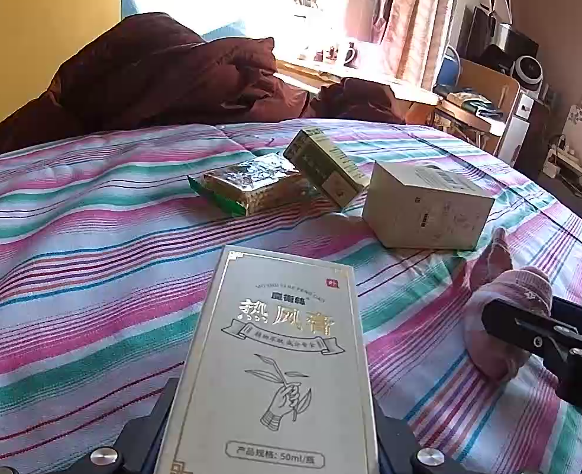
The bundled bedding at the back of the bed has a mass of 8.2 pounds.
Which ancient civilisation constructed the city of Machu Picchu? The Inca civilisation
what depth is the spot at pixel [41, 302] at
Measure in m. 0.150 m
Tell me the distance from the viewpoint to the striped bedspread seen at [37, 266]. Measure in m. 0.167 m
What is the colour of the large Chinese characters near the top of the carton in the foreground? The large Chinese characters are gold.
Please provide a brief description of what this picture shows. The picture shows a pale carton with Chinese writing in the foreground, with several other packages and a soft pink object behind it on a bed covered with a striped cloth.
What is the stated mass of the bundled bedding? The bundled bedding has a mass of 8.2 pounds.
